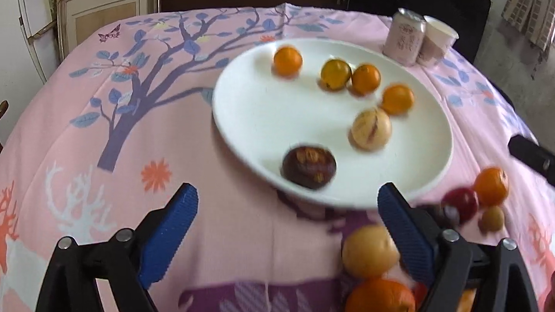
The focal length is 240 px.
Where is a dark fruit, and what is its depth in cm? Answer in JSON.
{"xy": [309, 165], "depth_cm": 17.2}
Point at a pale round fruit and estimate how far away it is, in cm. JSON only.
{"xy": [370, 127], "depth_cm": 20.5}
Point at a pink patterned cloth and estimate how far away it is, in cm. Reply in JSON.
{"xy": [97, 138], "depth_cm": 20.0}
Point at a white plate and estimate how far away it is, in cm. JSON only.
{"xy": [252, 114], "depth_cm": 24.1}
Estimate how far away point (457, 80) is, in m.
0.362
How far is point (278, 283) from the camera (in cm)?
13.5
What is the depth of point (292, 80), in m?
0.293
